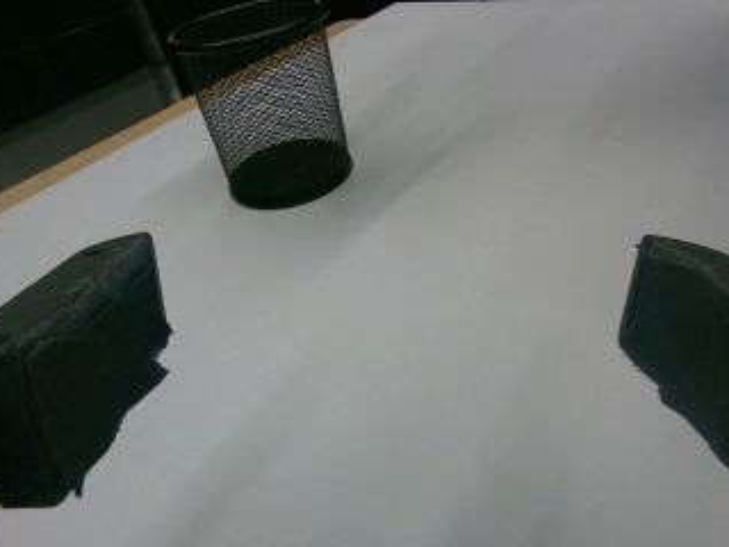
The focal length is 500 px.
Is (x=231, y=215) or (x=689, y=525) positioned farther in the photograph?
(x=231, y=215)

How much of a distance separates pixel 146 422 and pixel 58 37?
1815 mm

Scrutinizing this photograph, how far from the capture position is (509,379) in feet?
0.61

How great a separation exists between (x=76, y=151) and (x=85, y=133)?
2.76 inches

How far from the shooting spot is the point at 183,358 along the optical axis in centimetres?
22.0

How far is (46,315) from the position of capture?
0.06 m

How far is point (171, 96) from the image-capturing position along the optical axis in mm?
1808

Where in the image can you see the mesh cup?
(267, 103)

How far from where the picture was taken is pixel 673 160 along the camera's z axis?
28.8 centimetres

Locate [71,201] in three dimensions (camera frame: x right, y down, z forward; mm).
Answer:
(-218, -53, 363)

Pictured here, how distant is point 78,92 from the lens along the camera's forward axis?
1629 millimetres

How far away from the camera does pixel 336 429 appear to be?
0.18m

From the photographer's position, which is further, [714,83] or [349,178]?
[714,83]

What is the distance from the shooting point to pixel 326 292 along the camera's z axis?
0.24m

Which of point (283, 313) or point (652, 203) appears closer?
point (283, 313)

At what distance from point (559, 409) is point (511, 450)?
0.95 inches

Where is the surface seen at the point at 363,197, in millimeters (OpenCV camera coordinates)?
(-1, -47, 306)

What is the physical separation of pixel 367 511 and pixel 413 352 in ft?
0.22
